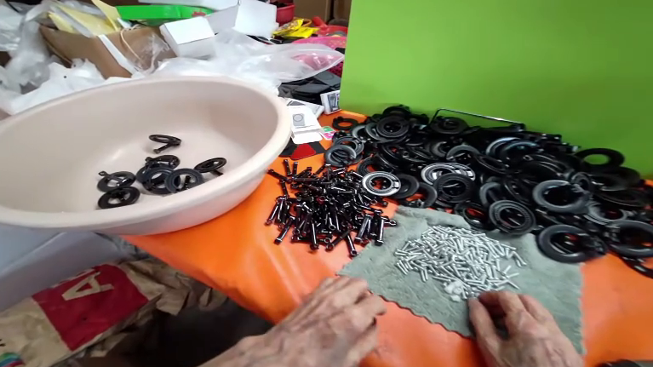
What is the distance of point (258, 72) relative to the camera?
49.7 cm

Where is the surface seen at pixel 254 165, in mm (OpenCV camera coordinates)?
(-81, -27, 289)

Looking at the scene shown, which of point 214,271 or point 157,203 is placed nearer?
point 157,203

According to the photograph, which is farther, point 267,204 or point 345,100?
point 345,100

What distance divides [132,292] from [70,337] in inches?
4.94

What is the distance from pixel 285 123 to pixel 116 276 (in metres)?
0.64

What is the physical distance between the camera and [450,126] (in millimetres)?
509

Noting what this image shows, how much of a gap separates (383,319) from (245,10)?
1.03m

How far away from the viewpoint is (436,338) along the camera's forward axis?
1.009 ft

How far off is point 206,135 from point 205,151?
4.7cm

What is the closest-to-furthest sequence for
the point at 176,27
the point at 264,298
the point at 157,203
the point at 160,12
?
the point at 157,203, the point at 264,298, the point at 176,27, the point at 160,12

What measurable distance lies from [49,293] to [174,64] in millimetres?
686

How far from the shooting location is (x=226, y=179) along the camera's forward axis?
0.27 meters

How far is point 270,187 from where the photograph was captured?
0.45 metres

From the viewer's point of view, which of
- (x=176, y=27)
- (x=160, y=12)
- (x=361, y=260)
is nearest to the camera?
(x=361, y=260)

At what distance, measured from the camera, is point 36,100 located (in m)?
0.49

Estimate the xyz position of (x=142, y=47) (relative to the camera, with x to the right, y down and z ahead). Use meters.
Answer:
(-0.421, -0.410, 0.527)

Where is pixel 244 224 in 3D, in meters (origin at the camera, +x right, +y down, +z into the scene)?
(-0.119, 0.077, 0.383)

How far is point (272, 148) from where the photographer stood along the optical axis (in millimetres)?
309

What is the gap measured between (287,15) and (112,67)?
0.74 metres

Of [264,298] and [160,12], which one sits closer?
[264,298]

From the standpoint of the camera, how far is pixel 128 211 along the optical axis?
0.763 ft

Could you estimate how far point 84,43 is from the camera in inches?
19.04
